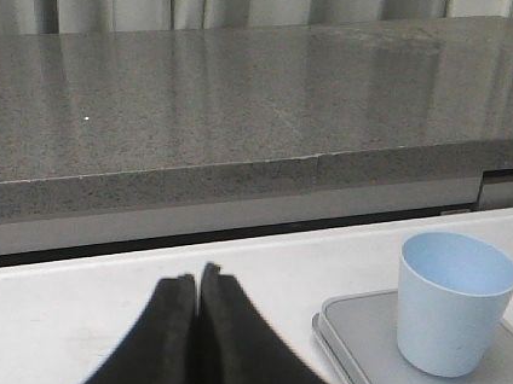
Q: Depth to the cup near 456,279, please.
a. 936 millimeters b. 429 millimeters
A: b
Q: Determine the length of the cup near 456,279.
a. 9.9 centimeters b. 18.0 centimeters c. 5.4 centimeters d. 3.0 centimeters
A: a
